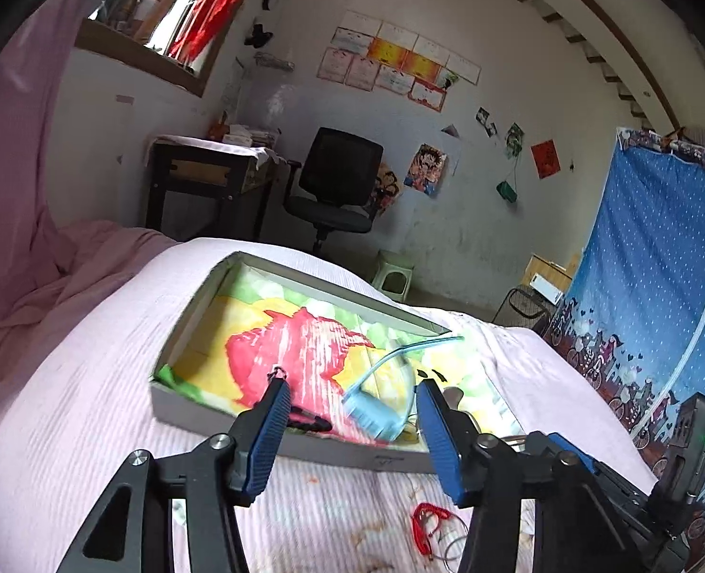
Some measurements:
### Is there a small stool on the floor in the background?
Yes, a small pale stool stands near the wall.

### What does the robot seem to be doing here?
It seems to be handling small items in or around an open box on a bed, perhaps putting them in or taking them out.

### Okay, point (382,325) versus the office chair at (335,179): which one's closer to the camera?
Point (382,325)

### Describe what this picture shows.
Black and blue gripper fingers are in front of a shallow open box with a colourful lining and a few small items in it, set on a bed in a room with a desk, a chair and papers on the wall.

